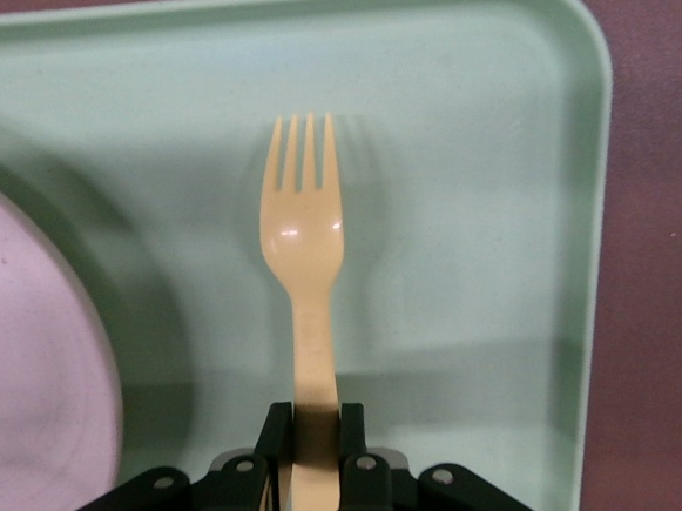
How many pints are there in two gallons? There are 16 pints in two gallons.
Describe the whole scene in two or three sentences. A black gripper holds a pale yellow-orange fork upright in the view, over a pale green tray. Part of a round pink object, which looks like a plate or dish, shows at the left. The tray rests on a reddish-brown surface.
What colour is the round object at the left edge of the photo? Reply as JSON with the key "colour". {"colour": "pink"}
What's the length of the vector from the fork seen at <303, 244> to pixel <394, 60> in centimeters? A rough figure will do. 7
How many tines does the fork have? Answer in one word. Four
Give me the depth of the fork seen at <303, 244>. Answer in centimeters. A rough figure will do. 14
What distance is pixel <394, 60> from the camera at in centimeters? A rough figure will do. 15
